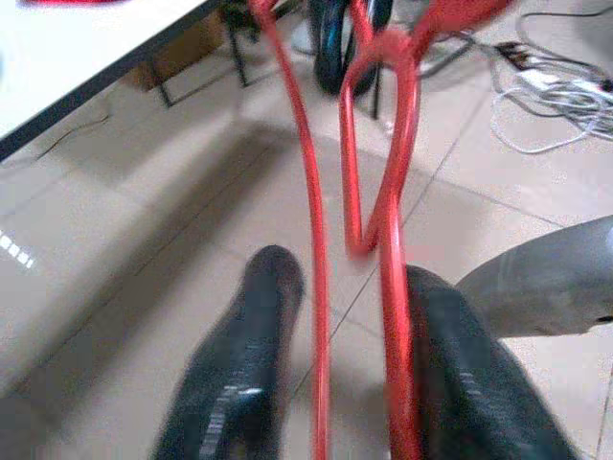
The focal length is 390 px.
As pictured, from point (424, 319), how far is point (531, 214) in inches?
47.21

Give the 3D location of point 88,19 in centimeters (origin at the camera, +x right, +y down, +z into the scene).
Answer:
(-25.5, -23.9, 43.5)

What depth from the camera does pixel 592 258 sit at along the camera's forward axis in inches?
12.70

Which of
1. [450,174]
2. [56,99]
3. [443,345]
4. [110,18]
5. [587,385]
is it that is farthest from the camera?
[450,174]

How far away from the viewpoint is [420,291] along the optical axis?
7.3cm

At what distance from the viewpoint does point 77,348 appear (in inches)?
35.60

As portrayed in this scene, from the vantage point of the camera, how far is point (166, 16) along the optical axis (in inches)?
16.66

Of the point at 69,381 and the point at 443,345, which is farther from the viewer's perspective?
the point at 69,381

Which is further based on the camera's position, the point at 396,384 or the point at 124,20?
the point at 124,20

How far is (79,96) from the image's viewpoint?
1.139 feet

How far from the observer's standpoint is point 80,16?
1.445 feet

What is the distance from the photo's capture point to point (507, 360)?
6.2 cm

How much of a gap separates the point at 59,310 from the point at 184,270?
31.6cm

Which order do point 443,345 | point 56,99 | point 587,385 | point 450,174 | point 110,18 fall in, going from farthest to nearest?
point 450,174, point 587,385, point 110,18, point 56,99, point 443,345

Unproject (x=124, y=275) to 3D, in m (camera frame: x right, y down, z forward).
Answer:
(-0.492, 0.120, 1.011)

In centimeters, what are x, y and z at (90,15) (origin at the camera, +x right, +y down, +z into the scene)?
(-25.6, -24.7, 44.0)

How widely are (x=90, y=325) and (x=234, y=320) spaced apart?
1.03m

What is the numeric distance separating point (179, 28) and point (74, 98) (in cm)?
14.7

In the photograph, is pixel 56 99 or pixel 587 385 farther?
pixel 587 385

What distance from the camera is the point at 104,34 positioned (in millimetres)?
409

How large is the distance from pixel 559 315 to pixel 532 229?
31.88 inches

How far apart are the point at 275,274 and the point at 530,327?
0.40 meters

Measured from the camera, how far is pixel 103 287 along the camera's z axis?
39.05 inches
